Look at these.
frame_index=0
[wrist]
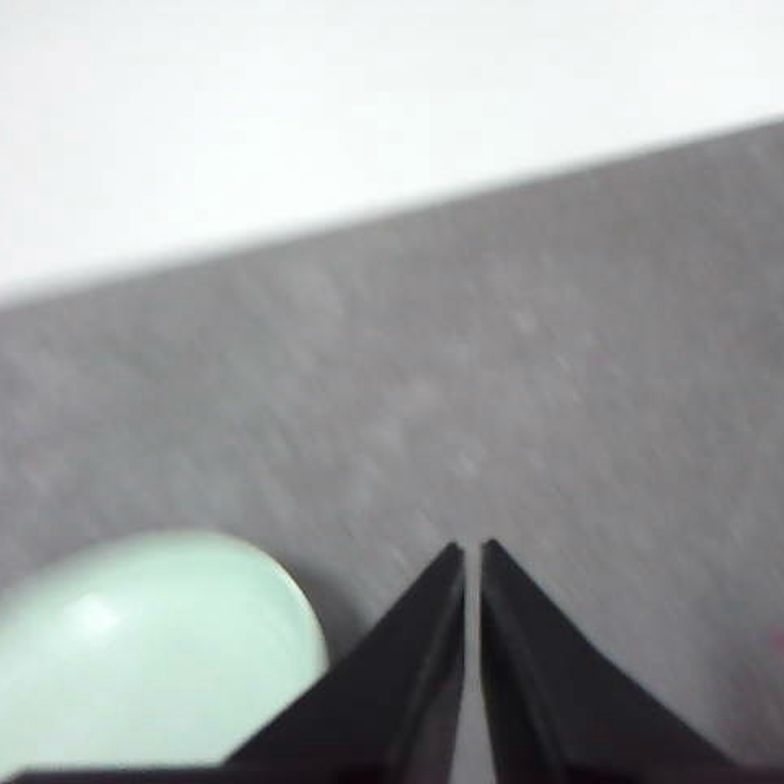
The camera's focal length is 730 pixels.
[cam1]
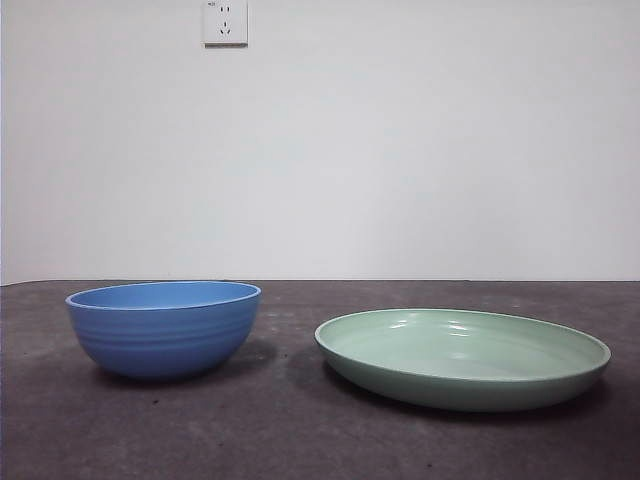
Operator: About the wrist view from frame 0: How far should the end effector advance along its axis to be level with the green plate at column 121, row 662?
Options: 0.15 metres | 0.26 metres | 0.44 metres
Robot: 0.15 metres
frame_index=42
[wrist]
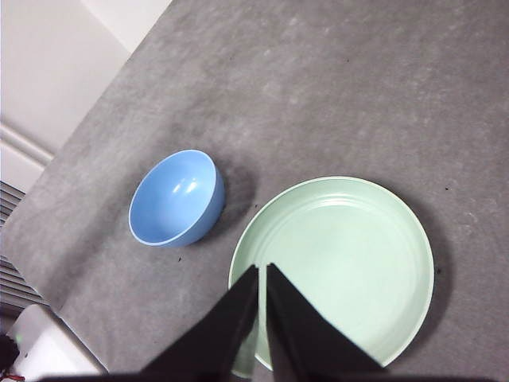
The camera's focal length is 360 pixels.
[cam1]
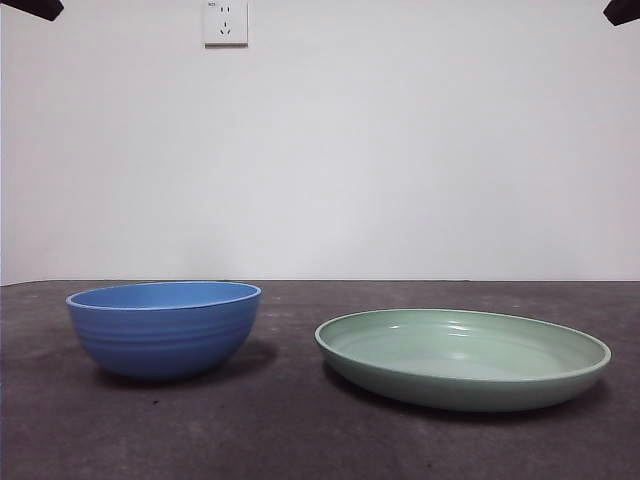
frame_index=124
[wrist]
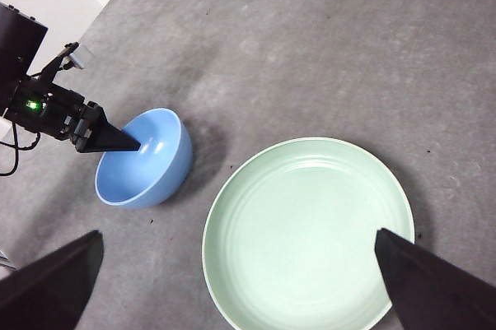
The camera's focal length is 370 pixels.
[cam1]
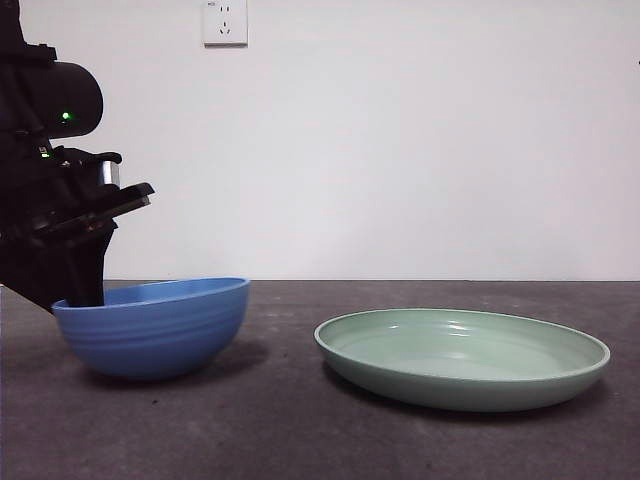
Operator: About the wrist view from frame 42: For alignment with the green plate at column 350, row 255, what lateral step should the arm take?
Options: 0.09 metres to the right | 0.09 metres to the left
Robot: 0.09 metres to the right
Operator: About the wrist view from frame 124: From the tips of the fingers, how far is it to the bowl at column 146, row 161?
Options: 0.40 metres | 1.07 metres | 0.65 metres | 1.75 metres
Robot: 0.40 metres
